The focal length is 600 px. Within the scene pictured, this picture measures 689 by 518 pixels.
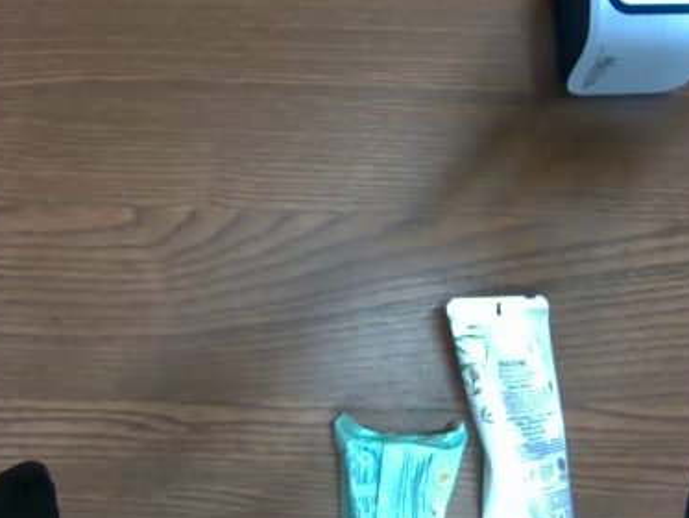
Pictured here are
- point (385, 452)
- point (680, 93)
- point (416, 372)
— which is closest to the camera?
point (385, 452)

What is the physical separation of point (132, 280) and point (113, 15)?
18.3 centimetres

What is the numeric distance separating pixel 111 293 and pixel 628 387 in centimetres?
33.5

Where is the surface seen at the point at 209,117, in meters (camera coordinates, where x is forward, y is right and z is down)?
(0.405, -0.089, -0.093)

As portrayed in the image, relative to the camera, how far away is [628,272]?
393 mm

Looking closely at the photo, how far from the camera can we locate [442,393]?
373 mm

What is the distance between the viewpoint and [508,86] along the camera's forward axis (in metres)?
0.418

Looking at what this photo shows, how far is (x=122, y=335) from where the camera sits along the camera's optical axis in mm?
374

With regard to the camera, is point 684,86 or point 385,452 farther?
point 684,86

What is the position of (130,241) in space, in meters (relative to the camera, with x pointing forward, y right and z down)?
(0.386, -0.136, -0.011)

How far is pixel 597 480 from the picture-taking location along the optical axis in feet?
1.197

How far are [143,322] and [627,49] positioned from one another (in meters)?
0.343

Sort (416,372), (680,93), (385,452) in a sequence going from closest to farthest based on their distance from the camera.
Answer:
1. (385,452)
2. (416,372)
3. (680,93)

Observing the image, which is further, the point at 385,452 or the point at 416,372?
the point at 416,372

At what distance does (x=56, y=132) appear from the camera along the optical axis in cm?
40.0

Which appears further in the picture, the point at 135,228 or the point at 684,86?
the point at 684,86

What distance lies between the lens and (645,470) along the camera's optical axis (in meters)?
0.367

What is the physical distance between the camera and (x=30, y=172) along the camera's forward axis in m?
0.393

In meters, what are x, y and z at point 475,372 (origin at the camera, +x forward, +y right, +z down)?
(0.342, 0.076, 0.066)

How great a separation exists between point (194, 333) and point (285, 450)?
9.1cm

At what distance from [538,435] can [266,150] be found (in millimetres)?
244

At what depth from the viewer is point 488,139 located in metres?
0.409

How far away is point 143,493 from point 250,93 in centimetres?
26.3
